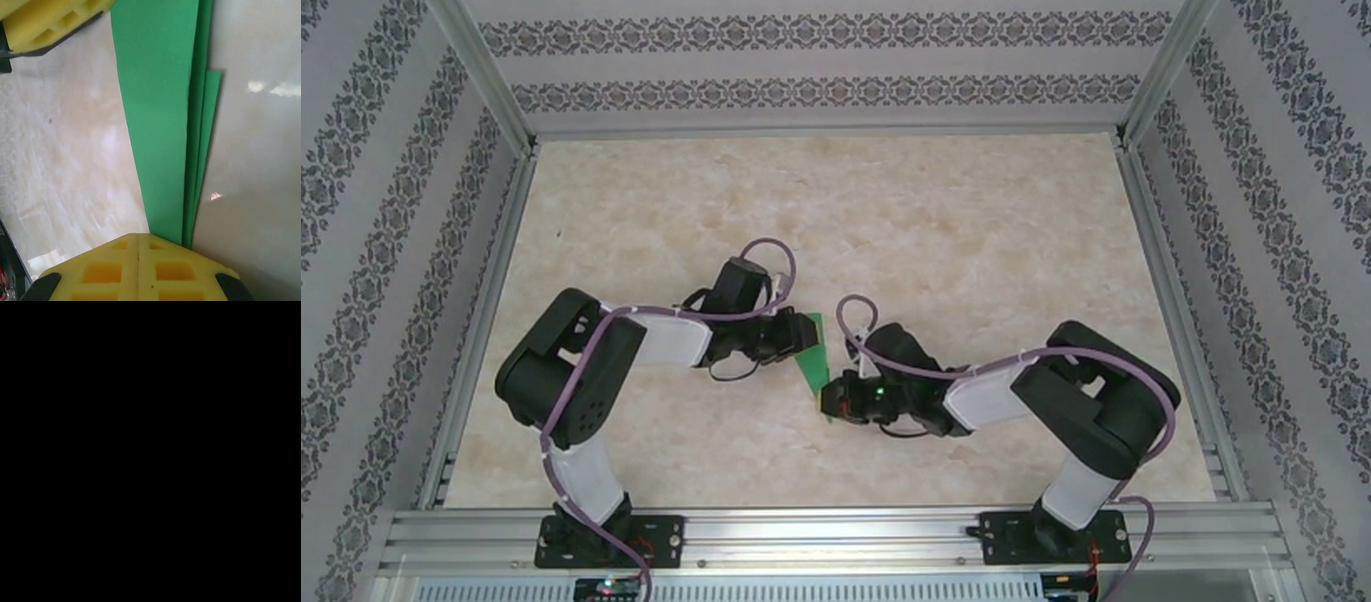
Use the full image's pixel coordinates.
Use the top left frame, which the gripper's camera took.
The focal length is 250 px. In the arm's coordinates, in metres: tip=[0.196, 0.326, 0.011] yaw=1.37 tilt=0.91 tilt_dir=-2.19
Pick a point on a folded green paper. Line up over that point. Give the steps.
Folded green paper: at (157, 113)
Spot straight below the gripper: (152, 241)
Error right in the image ≈ 0.008 m
Error up in the image ≈ 0.050 m
Image right, in the arm's axes = (cos(yaw), sin(yaw)) = (cos(1.37), sin(1.37)) = (0.199, 0.980)
Image up, in the arm's axes = (-sin(yaw), cos(yaw)) = (-0.980, 0.199)
Move = error right * image right + error up * image up = 0.008 * (0.199, 0.980) + 0.050 * (-0.980, 0.199) = (-0.047, 0.018) m
Goal = tip + move = (0.196, 0.326) + (-0.047, 0.018) = (0.149, 0.344) m
Length of the move = sqrt((-0.047)^2 + 0.018^2) = 0.050 m
Lined up before the move (within 0.02 m)? 0.050 >= 0.02, so no
